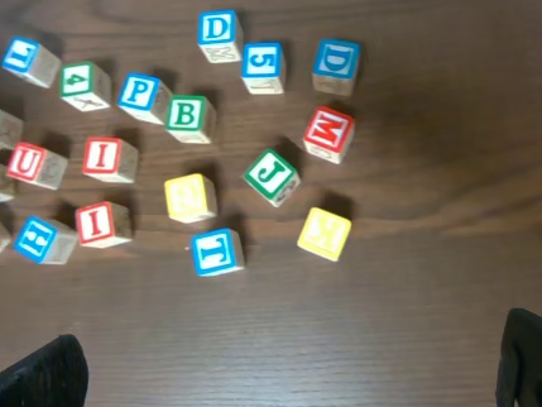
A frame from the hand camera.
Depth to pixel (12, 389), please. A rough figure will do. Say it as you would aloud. Seven centimetres
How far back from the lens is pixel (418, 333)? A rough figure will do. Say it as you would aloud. Thirty centimetres
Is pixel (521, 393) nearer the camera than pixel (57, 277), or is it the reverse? Pixel (521, 393)
